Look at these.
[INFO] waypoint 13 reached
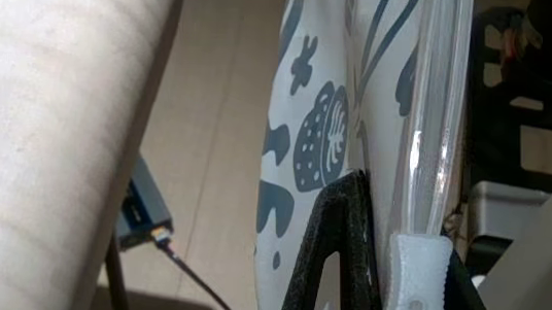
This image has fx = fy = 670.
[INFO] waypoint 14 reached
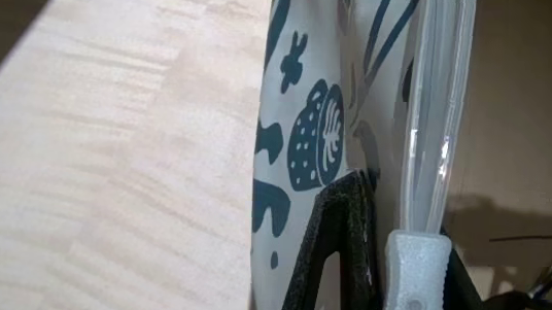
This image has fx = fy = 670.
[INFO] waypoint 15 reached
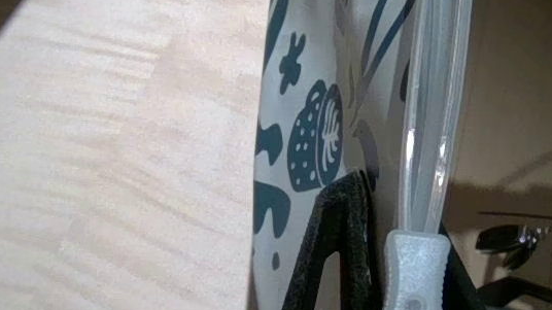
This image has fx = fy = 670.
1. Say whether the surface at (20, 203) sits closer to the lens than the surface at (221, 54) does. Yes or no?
yes
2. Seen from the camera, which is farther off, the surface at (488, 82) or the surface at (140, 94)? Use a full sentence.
Between the surface at (488, 82) and the surface at (140, 94), the greater distance from the camera belongs to the surface at (488, 82).
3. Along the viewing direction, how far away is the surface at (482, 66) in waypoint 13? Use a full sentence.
The surface at (482, 66) in waypoint 13 has a depth from the camera of 61.8 cm.
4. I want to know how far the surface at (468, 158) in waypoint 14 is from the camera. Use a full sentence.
From the lens, the surface at (468, 158) in waypoint 14 is about 130.0 cm away.
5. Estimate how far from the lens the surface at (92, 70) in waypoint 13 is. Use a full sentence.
The depth of the surface at (92, 70) in waypoint 13 is 32.8 cm.
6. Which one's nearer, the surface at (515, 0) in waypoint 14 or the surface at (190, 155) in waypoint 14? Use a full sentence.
Of the two, the surface at (515, 0) in waypoint 14 and the surface at (190, 155) in waypoint 14, the one nearest the camera is the surface at (190, 155) in waypoint 14.
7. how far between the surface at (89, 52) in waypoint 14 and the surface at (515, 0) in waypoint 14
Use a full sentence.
The vector from the surface at (89, 52) in waypoint 14 to the surface at (515, 0) in waypoint 14 has a length of 141.8 cm.
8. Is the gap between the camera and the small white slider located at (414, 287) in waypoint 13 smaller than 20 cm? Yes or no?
yes
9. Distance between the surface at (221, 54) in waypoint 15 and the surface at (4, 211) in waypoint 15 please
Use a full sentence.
The 3D distance between the surface at (221, 54) in waypoint 15 and the surface at (4, 211) in waypoint 15 comes to 13.1 cm.
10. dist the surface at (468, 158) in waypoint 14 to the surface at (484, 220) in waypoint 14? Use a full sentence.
A straight line from the surface at (468, 158) in waypoint 14 to the surface at (484, 220) in waypoint 14 would be 13.8 cm long.
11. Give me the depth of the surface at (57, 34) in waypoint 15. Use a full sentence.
Relative to the camera, the surface at (57, 34) in waypoint 15 sits at a depth of 35.2 cm.
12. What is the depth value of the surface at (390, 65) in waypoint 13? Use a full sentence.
Relative to the camera, the surface at (390, 65) in waypoint 13 sits at a depth of 12.4 cm.
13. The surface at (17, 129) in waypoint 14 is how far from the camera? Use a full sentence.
The depth of the surface at (17, 129) in waypoint 14 is 33.3 cm.
